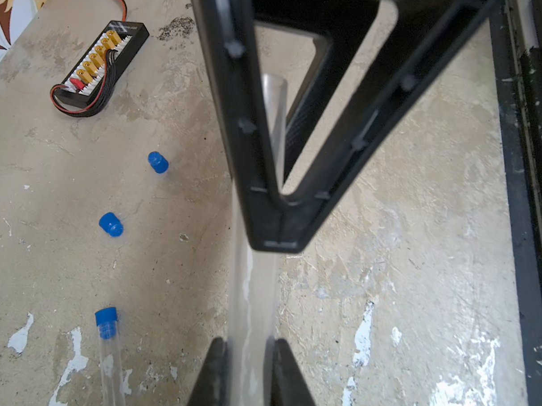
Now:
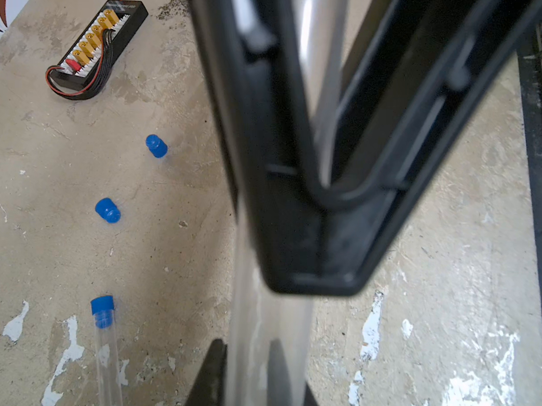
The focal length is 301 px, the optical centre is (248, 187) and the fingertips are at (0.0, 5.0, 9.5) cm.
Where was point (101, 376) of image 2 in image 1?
[105, 385]
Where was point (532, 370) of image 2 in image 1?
[512, 373]
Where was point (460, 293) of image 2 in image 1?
[445, 302]
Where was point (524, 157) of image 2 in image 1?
[503, 174]
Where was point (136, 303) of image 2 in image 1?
[139, 314]
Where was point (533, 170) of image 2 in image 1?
[512, 186]
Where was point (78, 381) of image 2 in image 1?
[82, 391]
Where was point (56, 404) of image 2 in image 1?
out of view
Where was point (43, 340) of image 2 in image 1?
[47, 352]
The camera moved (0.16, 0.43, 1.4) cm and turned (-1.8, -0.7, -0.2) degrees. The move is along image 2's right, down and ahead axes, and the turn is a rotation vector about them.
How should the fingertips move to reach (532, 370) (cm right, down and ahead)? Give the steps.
Match in image 1: (512, 373)
Lens distortion: small
With the camera's turn undone = (512, 373) rotated by (1.8, 0.7, 0.2) degrees = (513, 363)
Disparity in x = 513 - 532 = -19 px
Pixels from centre = 513 - 248 = 265 px
Depth = (focal length · move right - pixels from centre · move ahead) / disparity = (301 · 0.16 - 265 · 1.4) / (-19) = (48.16 - 371) / (-19) = -322.84 / (-19) = 17.0 cm
Right of the camera ≈ 16.1 cm
Down from the camera ≈ 9.7 cm
Offset = (right, down, depth) - fingertips = (16.1, 9.7, 17.0) - (0.0, 5.0, 9.5) = (16.1, 4.7, 7.5) cm
Would closing now pinch that exact spot? no
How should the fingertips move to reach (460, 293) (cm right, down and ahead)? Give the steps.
Match in image 1: (445, 302)
Lens distortion: small
With the camera's turn undone = (445, 302) rotated by (1.8, 0.7, 0.2) degrees = (448, 293)
Disparity in x = 448 - 460 = -12 px
Pixels from centre = 448 - 248 = 200 px
Depth = (focal length · move right - pixels from centre · move ahead) / disparity = (301 · 0.16 - 200 · 1.4) / (-12) = (48.16 - 280) / (-12) = -231.84 / (-12) = 19.3 cm
Right of the camera ≈ 13.6 cm
Down from the camera ≈ 6.4 cm
Offset = (right, down, depth) - fingertips = (13.6, 6.4, 19.3) - (0.0, 5.0, 9.5) = (13.6, 1.4, 9.8) cm
Would closing now pinch that exact spot? no
